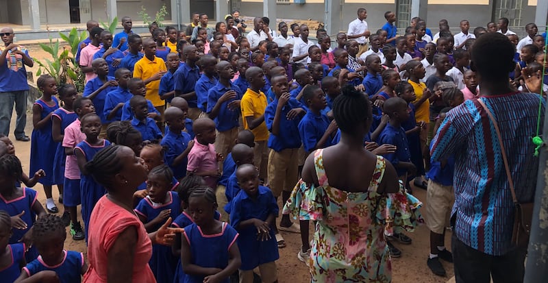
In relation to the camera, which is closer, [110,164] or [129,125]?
[110,164]

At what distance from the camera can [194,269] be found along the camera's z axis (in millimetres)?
3195

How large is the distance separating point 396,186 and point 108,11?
19.4 meters

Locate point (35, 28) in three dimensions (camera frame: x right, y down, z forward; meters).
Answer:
(-8.20, -3.89, 18.09)

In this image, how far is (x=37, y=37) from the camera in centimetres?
1808

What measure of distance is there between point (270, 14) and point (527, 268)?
48.3 ft

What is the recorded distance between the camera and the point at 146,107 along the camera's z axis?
5137mm

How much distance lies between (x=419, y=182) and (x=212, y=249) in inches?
144

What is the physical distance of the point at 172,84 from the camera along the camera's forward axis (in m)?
7.05

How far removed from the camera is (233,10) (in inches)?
985

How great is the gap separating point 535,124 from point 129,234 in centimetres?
187

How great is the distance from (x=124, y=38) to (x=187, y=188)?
6.58m

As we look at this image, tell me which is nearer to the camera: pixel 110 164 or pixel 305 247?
pixel 110 164

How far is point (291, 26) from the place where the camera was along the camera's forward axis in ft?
35.0

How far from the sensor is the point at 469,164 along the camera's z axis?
8.24ft

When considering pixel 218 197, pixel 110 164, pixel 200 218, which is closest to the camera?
pixel 110 164

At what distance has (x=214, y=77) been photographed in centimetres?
662

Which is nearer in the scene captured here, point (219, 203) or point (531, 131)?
point (531, 131)

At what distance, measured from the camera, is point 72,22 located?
23594mm

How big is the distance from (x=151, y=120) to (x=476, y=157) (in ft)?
11.6

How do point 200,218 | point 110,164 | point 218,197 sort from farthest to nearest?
point 218,197 → point 200,218 → point 110,164

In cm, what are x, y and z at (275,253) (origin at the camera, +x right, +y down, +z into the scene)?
(1, 83, 391)

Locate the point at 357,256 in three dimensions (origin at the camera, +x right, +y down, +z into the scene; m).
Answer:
(0.41, 0.57, 2.58)
